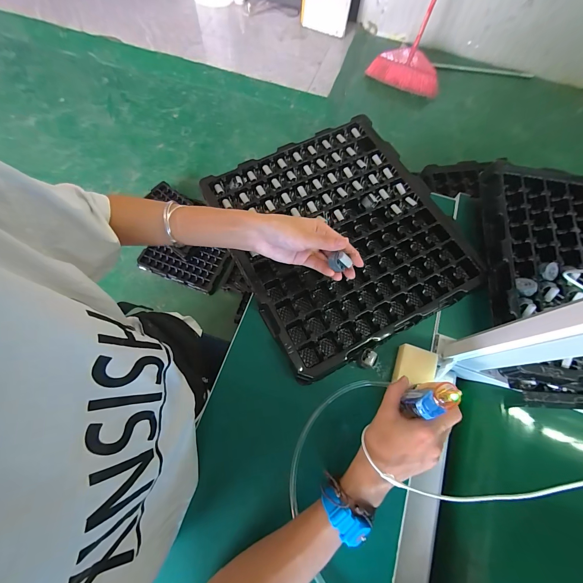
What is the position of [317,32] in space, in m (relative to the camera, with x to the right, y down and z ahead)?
(0.182, -1.819, 2.009)

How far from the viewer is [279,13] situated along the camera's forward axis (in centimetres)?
212.2

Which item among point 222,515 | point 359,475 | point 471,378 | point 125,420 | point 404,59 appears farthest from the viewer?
point 404,59

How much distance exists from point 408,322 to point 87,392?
415mm

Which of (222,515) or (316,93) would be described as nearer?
(222,515)

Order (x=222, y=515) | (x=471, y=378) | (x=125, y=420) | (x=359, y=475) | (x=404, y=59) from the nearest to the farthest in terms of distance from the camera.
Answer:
(x=125, y=420)
(x=359, y=475)
(x=222, y=515)
(x=471, y=378)
(x=404, y=59)

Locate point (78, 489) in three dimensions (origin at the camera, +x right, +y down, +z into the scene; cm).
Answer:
(-14.5, 13.5, 19.5)

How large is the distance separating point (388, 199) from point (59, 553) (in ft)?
1.86

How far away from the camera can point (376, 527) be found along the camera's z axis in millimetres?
370

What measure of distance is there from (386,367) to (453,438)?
270 mm

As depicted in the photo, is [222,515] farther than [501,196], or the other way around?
[501,196]

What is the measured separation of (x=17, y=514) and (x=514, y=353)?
1.457 ft

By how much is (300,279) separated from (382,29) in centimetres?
246.6

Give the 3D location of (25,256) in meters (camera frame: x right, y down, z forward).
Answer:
(-0.209, -0.028, 0.224)

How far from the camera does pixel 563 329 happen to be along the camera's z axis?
24.8 cm

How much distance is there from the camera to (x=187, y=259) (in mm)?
1279

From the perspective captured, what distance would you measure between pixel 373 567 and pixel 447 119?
2137 millimetres

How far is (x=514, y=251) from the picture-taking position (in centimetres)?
45.4

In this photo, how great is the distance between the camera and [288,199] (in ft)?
1.69

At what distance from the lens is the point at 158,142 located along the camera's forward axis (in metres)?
1.63

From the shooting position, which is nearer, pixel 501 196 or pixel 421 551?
pixel 421 551

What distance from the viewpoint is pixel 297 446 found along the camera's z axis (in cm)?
39.7

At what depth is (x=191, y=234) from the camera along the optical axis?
1.219 feet
